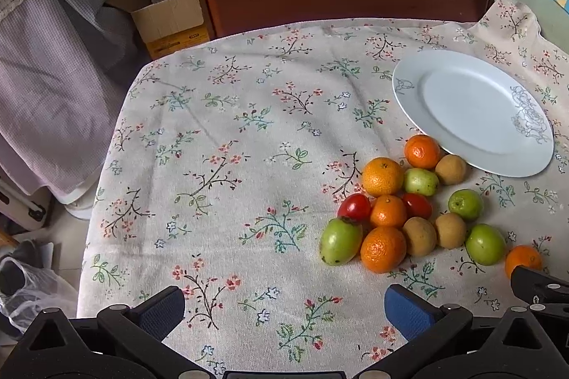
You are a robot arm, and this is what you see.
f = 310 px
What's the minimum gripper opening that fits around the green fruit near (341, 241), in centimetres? It's about 2.7 centimetres across.
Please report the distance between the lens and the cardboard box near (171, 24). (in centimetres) The camera is 44.0 centimetres from the cardboard box near (171, 24).
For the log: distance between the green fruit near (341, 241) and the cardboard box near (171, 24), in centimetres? It comes to 48.5 centimetres.
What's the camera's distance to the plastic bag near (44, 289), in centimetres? That's 43.1 centimetres.
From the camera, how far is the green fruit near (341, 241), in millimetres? It's about 199 millimetres away.
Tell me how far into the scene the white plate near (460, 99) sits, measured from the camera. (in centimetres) It's about 29.0 centimetres away.
